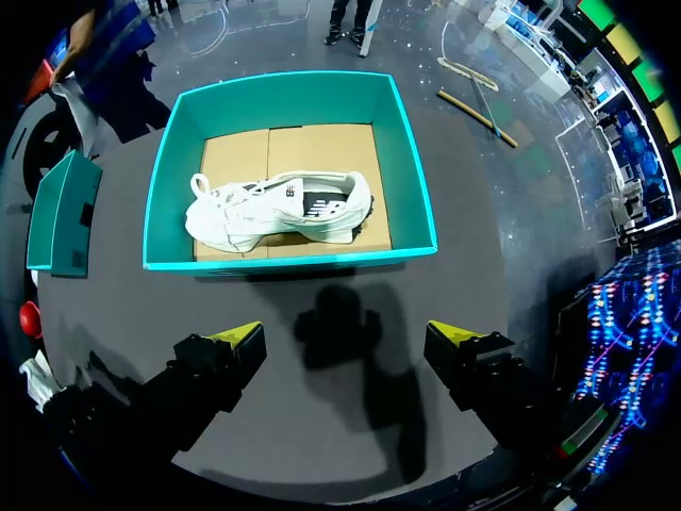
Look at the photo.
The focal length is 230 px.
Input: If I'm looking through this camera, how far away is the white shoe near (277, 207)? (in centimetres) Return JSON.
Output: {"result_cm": 26.4}
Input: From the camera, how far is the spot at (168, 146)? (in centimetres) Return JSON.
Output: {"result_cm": 24.2}
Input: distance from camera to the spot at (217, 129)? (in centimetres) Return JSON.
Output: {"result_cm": 35.5}
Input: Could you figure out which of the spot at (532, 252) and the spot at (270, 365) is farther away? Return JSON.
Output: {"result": "spot at (532, 252)"}
